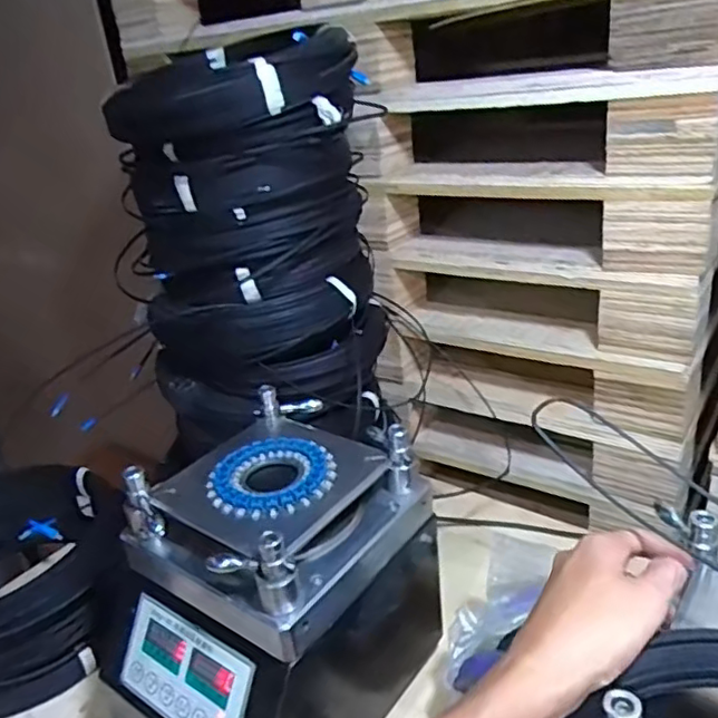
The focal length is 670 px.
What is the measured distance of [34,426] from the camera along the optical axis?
4.367 ft

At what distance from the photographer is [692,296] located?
2.727ft

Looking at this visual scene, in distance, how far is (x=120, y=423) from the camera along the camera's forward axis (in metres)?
1.488

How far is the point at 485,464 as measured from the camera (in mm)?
1191

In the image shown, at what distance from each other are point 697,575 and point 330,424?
0.591m

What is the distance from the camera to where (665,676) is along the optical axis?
0.353m

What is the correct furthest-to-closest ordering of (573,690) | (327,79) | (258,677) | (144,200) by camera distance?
1. (144,200)
2. (327,79)
3. (258,677)
4. (573,690)

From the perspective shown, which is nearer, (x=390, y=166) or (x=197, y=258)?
(x=197, y=258)

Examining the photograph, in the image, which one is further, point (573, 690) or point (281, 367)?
point (281, 367)

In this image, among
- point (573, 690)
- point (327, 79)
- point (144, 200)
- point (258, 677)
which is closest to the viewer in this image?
point (573, 690)

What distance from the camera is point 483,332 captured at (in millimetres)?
1078

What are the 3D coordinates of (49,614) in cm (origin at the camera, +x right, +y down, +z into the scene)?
(-33.1, 27.4, 71.3)

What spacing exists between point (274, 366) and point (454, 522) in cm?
35.1

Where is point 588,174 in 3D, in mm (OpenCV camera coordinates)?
(289, -233, 842)

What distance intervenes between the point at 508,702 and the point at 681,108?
684mm

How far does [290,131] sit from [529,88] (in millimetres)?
310

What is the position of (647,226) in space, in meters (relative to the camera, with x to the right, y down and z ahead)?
(0.356, -0.163, 0.824)

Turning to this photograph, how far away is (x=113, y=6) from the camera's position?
1.242 metres

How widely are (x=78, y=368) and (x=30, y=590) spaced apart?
2.085 ft

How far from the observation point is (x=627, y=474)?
1.003m

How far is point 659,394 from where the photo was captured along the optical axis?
0.908 meters

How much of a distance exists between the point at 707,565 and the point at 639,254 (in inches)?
18.81

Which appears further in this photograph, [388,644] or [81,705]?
[388,644]
